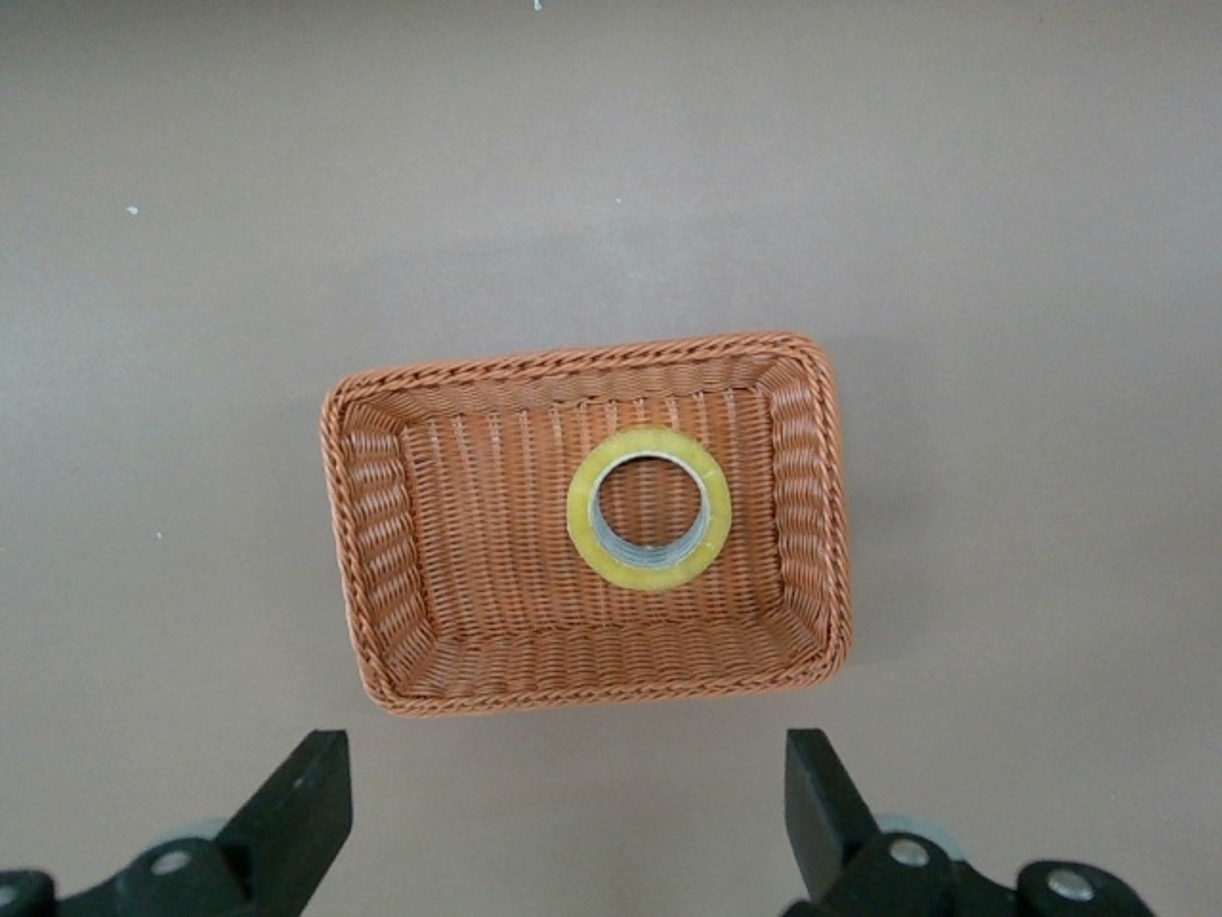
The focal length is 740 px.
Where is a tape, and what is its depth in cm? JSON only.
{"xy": [631, 564], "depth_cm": 51.5}
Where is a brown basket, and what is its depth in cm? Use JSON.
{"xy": [482, 612], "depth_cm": 56.9}
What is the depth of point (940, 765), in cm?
57.2
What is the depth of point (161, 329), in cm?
55.0
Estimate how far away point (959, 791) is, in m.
0.574
